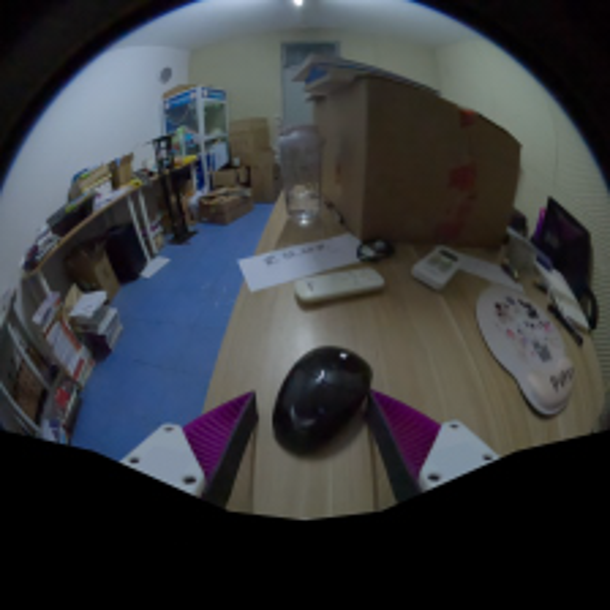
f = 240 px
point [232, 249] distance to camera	194 cm.
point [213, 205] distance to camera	226 cm.
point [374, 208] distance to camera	37 cm.
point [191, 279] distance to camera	162 cm.
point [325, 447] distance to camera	17 cm.
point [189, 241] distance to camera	213 cm.
